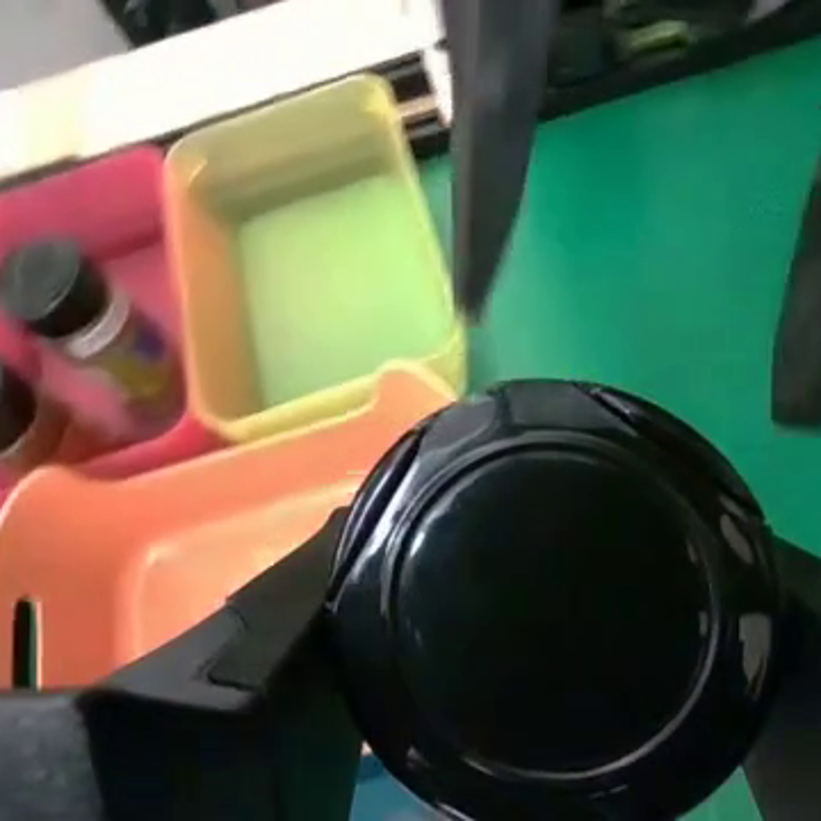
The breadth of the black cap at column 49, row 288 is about 4.8 centimeters.
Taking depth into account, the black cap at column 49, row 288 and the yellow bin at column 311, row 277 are 14.5 centimeters apart.
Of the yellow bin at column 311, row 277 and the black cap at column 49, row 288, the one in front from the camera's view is the black cap.
